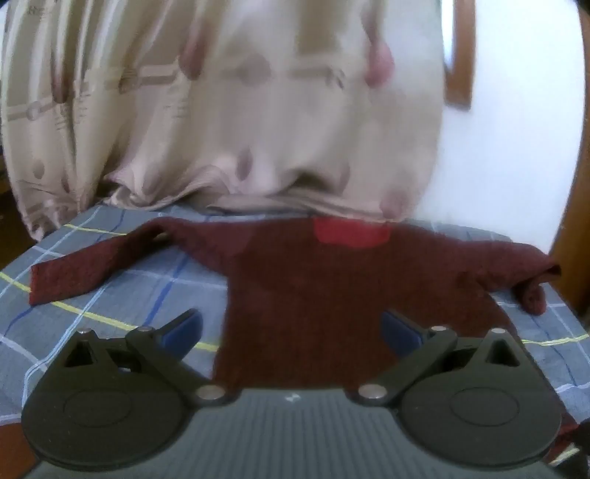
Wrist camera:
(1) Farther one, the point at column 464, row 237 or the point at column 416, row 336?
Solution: The point at column 464, row 237
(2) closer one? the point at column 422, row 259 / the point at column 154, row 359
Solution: The point at column 154, row 359
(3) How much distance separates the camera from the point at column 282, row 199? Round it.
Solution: About 62 centimetres
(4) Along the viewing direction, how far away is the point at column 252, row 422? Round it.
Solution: About 5 centimetres
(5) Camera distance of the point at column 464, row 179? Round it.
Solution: About 62 centimetres
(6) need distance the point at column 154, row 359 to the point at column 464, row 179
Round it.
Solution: About 76 centimetres
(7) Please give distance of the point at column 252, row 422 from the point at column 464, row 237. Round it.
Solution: About 73 centimetres
